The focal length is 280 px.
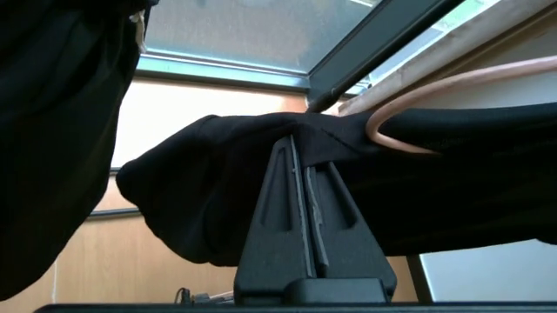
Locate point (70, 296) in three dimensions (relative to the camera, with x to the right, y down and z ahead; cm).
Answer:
(-67.3, 45.9, 91.7)

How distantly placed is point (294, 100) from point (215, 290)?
107.1 centimetres

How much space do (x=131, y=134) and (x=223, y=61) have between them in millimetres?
574

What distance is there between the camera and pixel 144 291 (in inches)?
39.75

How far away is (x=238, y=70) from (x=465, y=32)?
1.046m

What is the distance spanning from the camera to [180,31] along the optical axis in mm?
1217

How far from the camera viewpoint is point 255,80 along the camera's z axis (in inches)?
59.01

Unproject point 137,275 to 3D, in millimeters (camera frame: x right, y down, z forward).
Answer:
(-504, 433, 1018)

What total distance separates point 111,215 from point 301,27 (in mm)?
1126

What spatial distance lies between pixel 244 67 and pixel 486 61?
112.5cm

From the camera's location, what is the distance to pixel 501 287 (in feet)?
3.990

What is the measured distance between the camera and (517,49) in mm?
1248

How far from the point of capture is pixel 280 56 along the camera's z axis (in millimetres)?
1492

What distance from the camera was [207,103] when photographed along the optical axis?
4.570 feet

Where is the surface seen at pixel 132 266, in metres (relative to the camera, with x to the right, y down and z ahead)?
(-0.521, 0.403, 1.022)

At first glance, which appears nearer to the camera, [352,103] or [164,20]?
[164,20]

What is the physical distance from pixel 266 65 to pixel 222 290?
1.125m

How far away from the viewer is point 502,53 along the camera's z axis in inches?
47.55

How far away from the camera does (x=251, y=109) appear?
1496 millimetres
